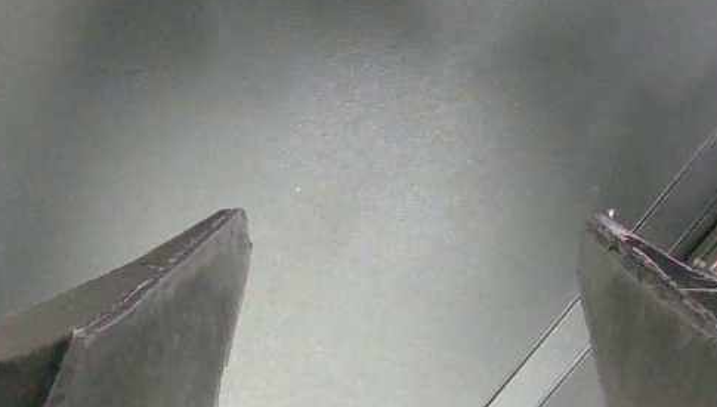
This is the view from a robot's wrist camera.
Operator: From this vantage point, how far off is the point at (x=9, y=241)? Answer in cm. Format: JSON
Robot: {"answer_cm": 21}
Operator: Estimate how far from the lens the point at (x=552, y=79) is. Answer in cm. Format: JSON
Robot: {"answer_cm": 20}
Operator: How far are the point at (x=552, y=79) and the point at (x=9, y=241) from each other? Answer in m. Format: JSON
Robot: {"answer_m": 0.18}
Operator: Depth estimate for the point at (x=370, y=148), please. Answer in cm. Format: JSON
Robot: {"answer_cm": 20}
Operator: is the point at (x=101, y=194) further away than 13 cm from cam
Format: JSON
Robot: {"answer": true}
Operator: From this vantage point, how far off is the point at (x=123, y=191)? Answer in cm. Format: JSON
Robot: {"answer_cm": 20}
